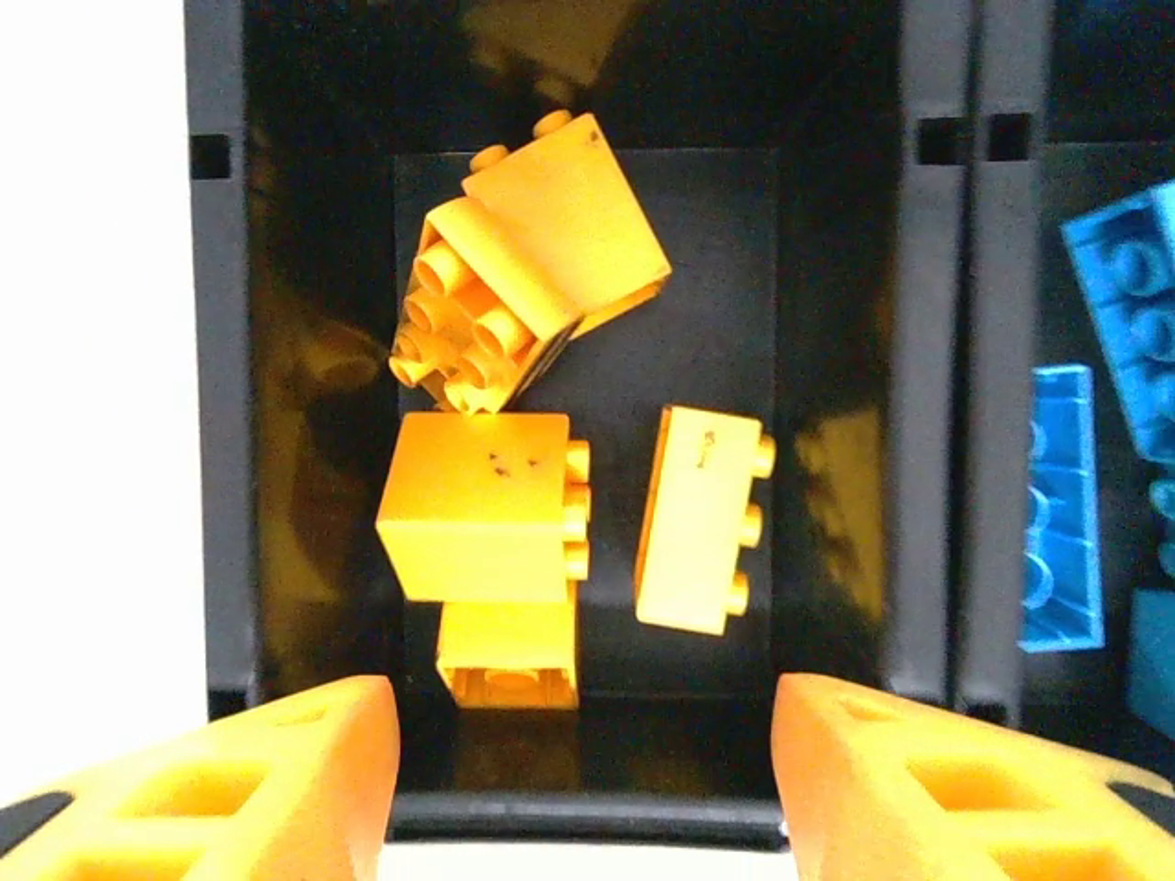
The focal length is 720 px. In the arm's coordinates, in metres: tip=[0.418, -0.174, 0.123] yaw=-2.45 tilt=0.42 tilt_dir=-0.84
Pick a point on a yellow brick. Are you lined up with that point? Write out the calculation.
Yellow brick: at (503, 652)
Going straight down, the gripper lands at: (586, 585)
Offset right in the image: about -0.019 m
Offset up in the image: about -0.015 m
Image right, in the arm's axes = (cos(yaw), sin(yaw)) = (cos(-2.45), sin(-2.45)) = (-0.770, -0.638)
Image up, in the arm's axes = (-sin(yaw), cos(yaw)) = (0.638, -0.770)
Move = offset right * image right + offset up * image up = -0.019 * (-0.770, -0.638) + (-0.015) * (0.638, -0.770) = (0.005, 0.024) m
Target = tip + move = (0.418, -0.174) + (0.005, 0.024) = (0.423, -0.150) m
Length of the move = sqrt(0.005^2 + 0.024^2) = 0.025 m
Lined up (within 0.02 m)? 0.025 >= 0.02, so no
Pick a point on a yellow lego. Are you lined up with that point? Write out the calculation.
Yellow lego: at (700, 518)
Going straight down, the gripper lands at: (586, 585)
Offset right in the image: about 0.025 m
Offset up in the image: about 0.017 m
Image right, in the arm's axes = (cos(yaw), sin(yaw)) = (cos(-2.45), sin(-2.45)) = (-0.770, -0.638)
Image up, in the arm's axes = (-sin(yaw), cos(yaw)) = (0.638, -0.770)
Move = offset right * image right + offset up * image up = 0.025 * (-0.770, -0.638) + 0.017 * (0.638, -0.770) = (-0.008, -0.029) m
Target = tip + move = (0.418, -0.174) + (-0.008, -0.029) = (0.410, -0.203) m
Length of the move = sqrt((-0.008)^2 + (-0.029)^2) = 0.030 m
Lined up (within 0.02 m)? 0.030 >= 0.02, so no
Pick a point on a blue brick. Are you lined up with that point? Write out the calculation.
Blue brick: at (1062, 569)
Going straight down, the gripper lands at: (586, 585)
Offset right in the image: about 0.111 m
Offset up in the image: about 0.003 m
Image right, in the arm's axes = (cos(yaw), sin(yaw)) = (cos(-2.45), sin(-2.45)) = (-0.770, -0.638)
Image up, in the arm's axes = (-sin(yaw), cos(yaw)) = (0.638, -0.770)
Move = offset right * image right + offset up * image up = 0.111 * (-0.770, -0.638) + 0.003 * (0.638, -0.770) = (-0.084, -0.073) m
Target = tip + move = (0.418, -0.174) + (-0.084, -0.073) = (0.334, -0.247) m
Length of the move = sqrt((-0.084)^2 + (-0.073)^2) = 0.111 m
Lined up (within 0.02 m)? 0.111 >= 0.02, so no
